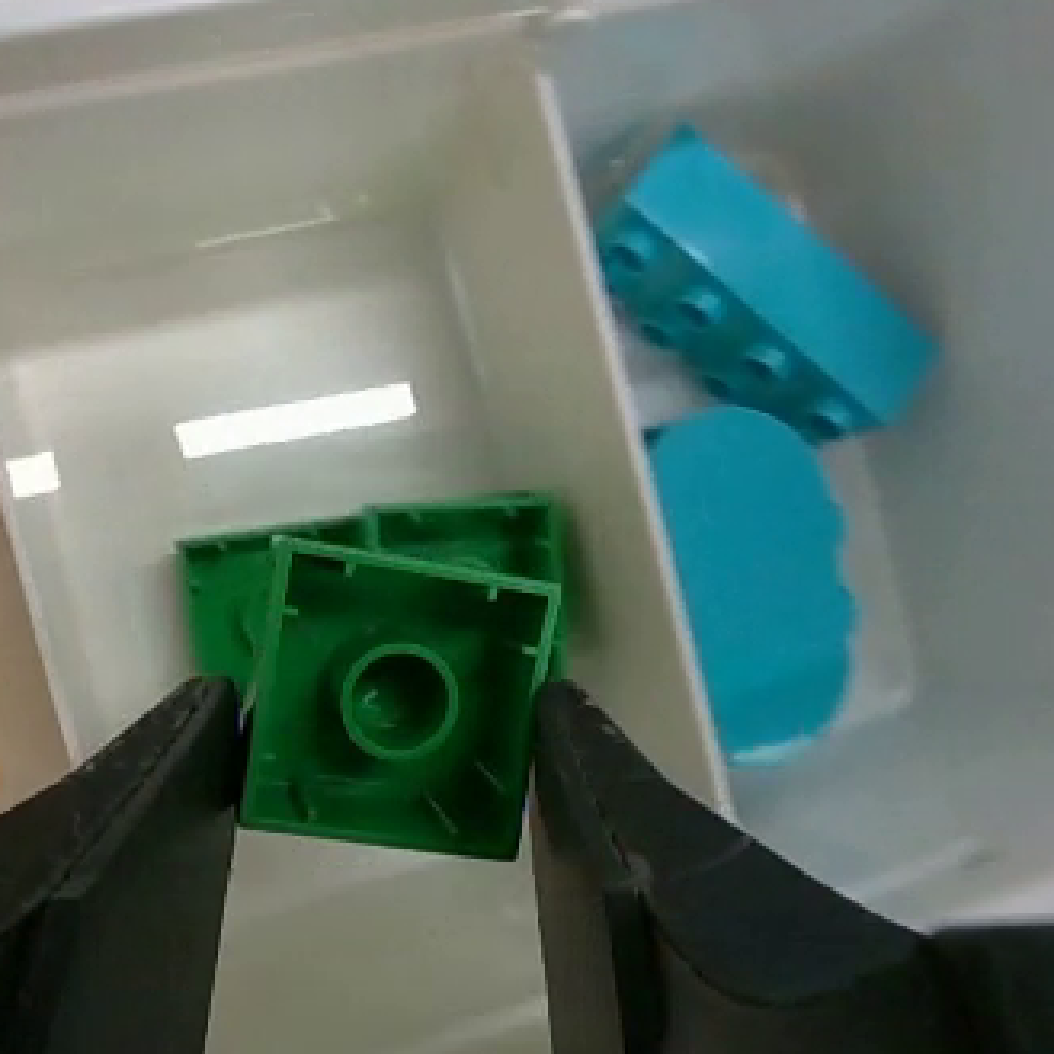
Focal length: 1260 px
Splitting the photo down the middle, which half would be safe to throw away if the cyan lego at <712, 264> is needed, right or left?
left
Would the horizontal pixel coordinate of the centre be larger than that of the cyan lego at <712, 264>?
no
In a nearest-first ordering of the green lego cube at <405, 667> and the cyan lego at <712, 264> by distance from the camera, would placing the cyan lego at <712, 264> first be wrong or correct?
wrong
